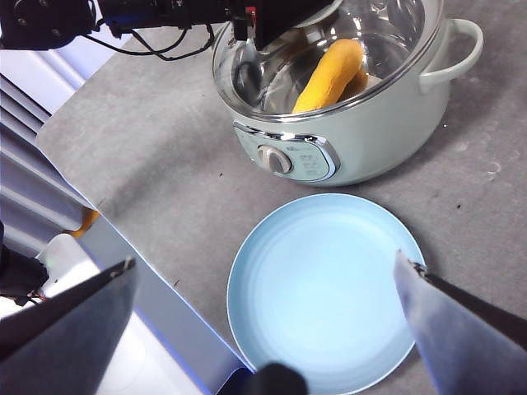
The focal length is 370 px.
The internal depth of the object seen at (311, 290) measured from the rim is 0.016 m.
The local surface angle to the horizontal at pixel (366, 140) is 85°.
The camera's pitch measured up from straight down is 38°.
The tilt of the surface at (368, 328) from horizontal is 1°.
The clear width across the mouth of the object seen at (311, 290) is 0.184 m.
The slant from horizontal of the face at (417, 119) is 88°.
